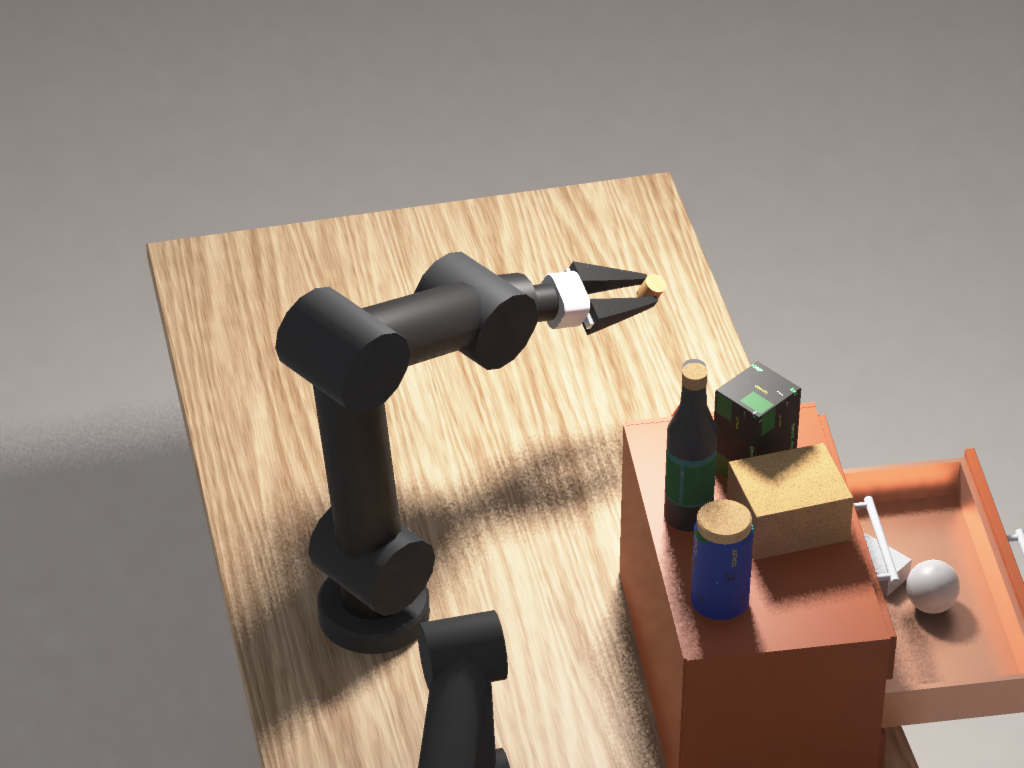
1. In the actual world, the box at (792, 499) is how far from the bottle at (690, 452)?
0.14 meters
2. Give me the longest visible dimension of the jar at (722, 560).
0.15 meters
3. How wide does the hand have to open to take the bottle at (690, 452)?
0.06 meters
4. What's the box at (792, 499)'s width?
0.13 meters
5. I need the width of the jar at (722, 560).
0.07 meters
